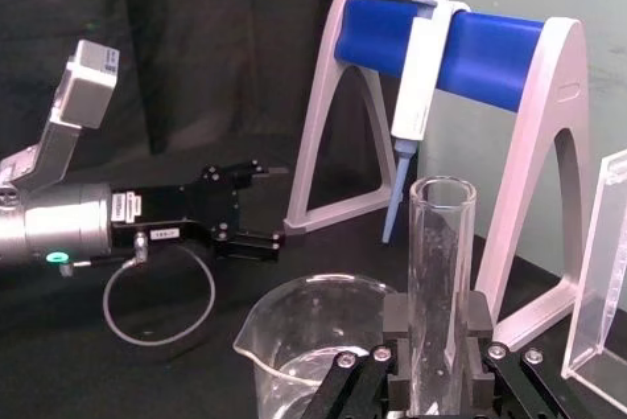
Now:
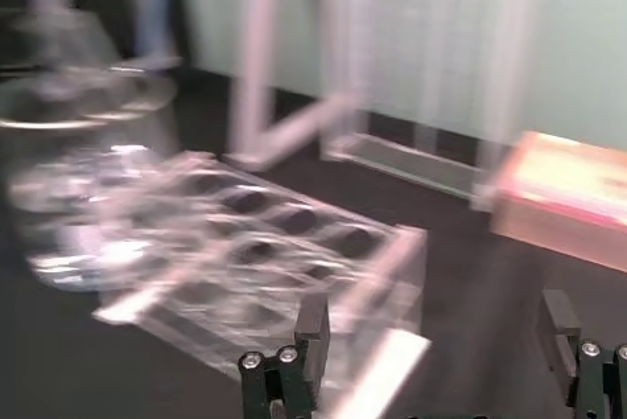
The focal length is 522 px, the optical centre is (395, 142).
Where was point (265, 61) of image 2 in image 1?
[508, 260]
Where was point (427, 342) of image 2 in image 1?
out of view
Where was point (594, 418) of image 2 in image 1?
on the gripper
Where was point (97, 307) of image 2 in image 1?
out of view
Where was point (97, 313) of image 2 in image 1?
out of view
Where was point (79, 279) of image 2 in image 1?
out of view
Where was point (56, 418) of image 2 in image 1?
out of view
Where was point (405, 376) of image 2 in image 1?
out of view
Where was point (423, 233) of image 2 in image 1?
out of view
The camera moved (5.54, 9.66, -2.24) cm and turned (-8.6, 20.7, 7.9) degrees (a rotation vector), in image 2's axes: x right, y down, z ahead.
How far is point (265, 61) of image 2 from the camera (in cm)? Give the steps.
Same point in image 1: (508, 260)
Lens distortion: small
With the camera's turn undone = (508, 260) rotated by (8.6, -20.7, -7.9) degrees = (326, 175)
Parallax in y = 175 - 61 = 114 px
Pixels from centre = 175 - 142 = 33 px
Depth = (focal length * move down - pixels from centre * move ahead) / parallax = (522 * 9.66 - 33 * (-2.24)) / 114 = (5042.52 - (-73.92)) / 114 = 5116.44 / 114 = 44.9 cm
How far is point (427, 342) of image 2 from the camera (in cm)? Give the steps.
Same point in image 1: out of view, so can't triangulate
Depth ~ 29.9 cm
